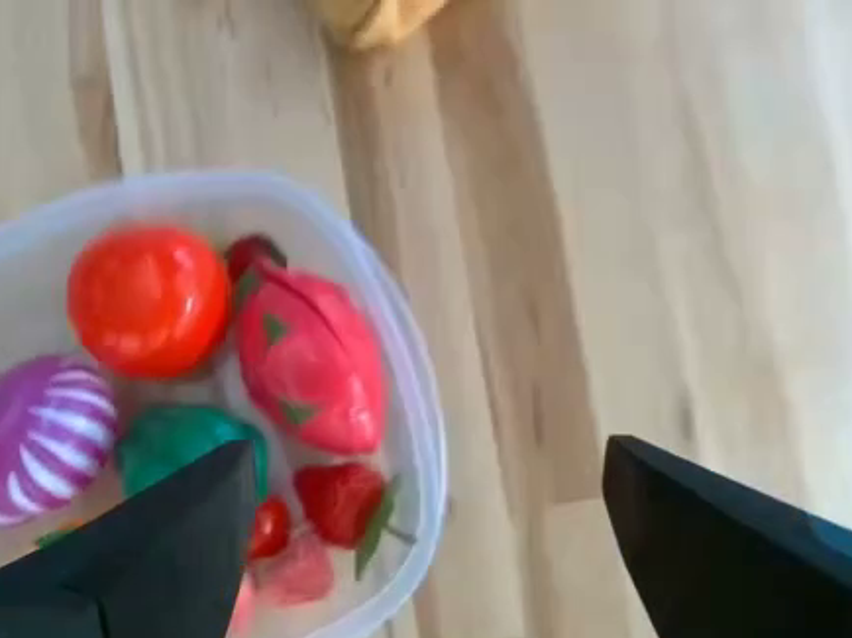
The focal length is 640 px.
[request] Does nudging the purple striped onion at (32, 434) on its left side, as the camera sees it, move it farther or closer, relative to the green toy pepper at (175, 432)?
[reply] closer
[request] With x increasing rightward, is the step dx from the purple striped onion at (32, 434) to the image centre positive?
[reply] yes
